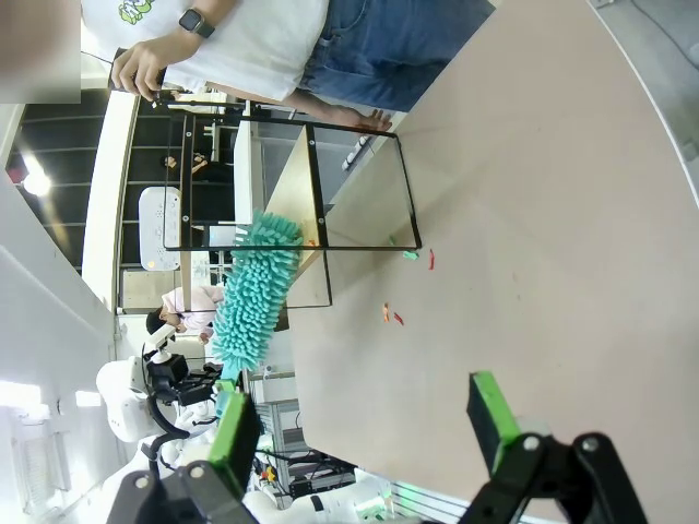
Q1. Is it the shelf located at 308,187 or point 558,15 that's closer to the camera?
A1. It looks like point 558,15 is nearer.

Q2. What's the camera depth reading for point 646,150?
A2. 0.252 m.

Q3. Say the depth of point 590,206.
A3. Point 590,206 sits about 0.314 m away.

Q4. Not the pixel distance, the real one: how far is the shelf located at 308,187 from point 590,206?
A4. Roughly 0.372 m in a straight line.

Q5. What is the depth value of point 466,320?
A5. 0.487 m.

